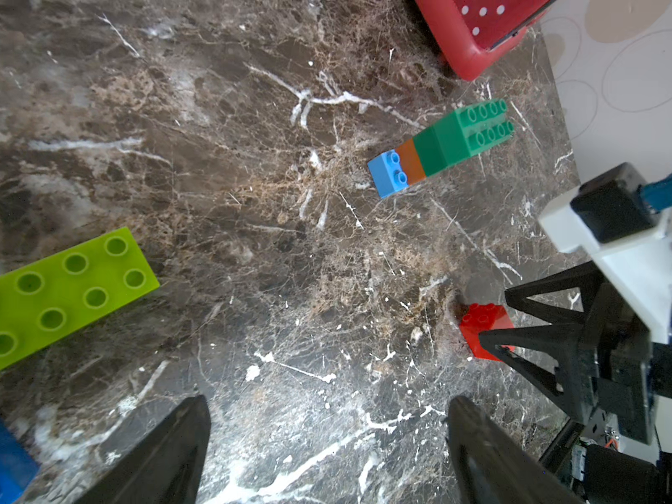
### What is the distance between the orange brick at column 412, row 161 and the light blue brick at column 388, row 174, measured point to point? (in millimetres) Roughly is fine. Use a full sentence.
A straight line from the orange brick at column 412, row 161 to the light blue brick at column 388, row 174 would be 21 millimetres long.

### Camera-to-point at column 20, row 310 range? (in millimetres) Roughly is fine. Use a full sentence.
The point at column 20, row 310 is at a depth of 109 millimetres.

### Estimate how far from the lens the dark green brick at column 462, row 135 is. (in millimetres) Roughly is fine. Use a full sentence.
Seen from the camera, the dark green brick at column 462, row 135 lies at a depth of 197 millimetres.

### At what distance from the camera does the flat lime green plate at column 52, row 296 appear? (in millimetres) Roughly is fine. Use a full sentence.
The z-distance from the camera to the flat lime green plate at column 52, row 296 is 115 millimetres.

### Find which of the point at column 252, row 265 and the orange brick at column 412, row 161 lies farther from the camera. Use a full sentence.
Ranking the point at column 252, row 265 and the orange brick at column 412, row 161 by depth, the farther comes out as the orange brick at column 412, row 161.

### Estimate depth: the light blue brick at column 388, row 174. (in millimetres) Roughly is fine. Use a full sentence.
Looking through the camera, the light blue brick at column 388, row 174 is about 236 millimetres away.

